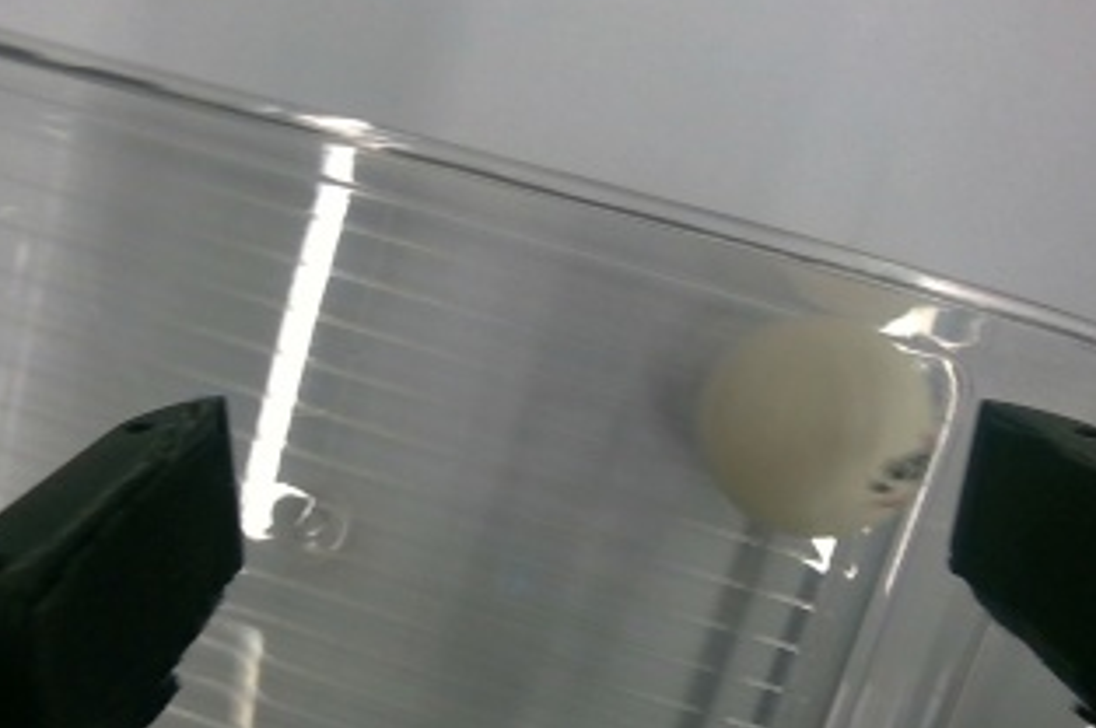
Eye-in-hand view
Question: To get to the small cream ball located at [810, 425] in this view, which way must the tray located at [50, 222] slide, left or right?
Answer: Right.

Question: Can you confirm whether the small cream ball located at [810, 425] is wider than 27 mm? Return a boolean.
Answer: True

Question: With respect to the tray located at [50, 222], does the small cream ball located at [810, 425] appear down or up in the frame?
Answer: Down.

